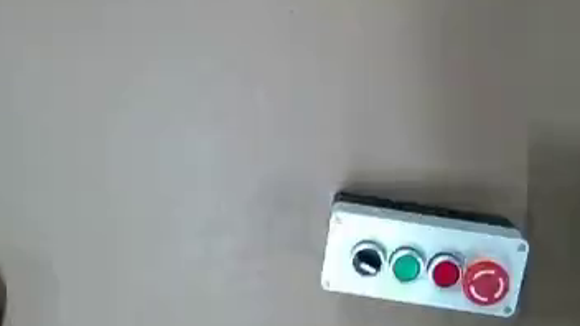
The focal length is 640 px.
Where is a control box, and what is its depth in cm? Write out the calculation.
Location: (399, 252)
Endpoints: (326, 240), (523, 270)
Size in the image = sqrt((523 - 326)**2 + (270 - 240)**2) = 199 px
Actual size ~ 17.0 cm
Depth = focal length * actual size / size in the image = 640 * 17.0 / 199 = 54.7 cm
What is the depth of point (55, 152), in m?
0.597
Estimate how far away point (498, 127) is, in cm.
59.0
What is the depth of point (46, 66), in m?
0.582
